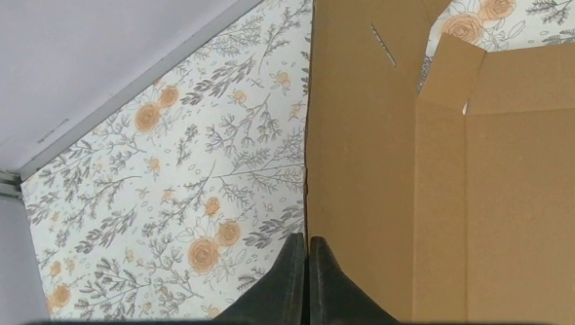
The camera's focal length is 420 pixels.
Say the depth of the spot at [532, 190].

35.2 cm

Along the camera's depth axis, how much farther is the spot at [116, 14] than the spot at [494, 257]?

16.4 cm

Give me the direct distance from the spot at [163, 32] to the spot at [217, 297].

34.2 cm

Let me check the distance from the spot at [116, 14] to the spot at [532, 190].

48.6 cm

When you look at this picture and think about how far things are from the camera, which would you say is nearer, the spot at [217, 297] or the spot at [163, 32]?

The spot at [217, 297]

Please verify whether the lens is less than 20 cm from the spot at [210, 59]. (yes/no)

No

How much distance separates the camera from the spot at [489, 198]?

36.1 cm

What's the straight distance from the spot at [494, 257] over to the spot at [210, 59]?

39.3 cm

